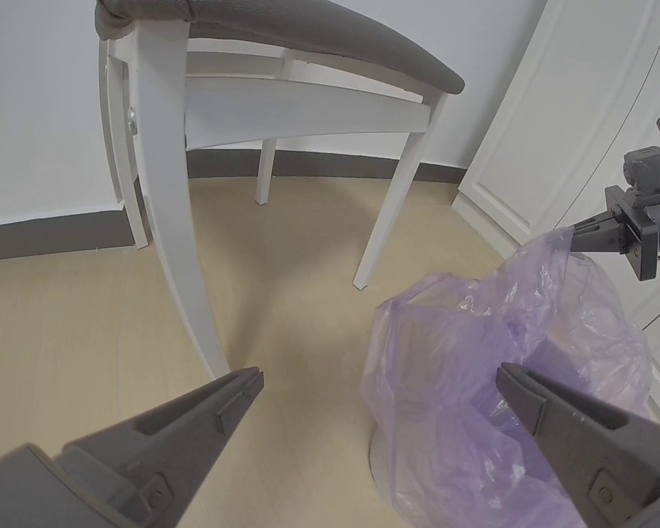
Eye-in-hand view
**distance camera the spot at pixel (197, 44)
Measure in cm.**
around 46.9 cm

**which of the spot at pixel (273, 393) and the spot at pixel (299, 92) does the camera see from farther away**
the spot at pixel (273, 393)

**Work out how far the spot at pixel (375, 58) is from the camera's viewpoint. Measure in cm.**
around 14.5 cm

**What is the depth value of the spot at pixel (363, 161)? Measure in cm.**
around 90.6 cm

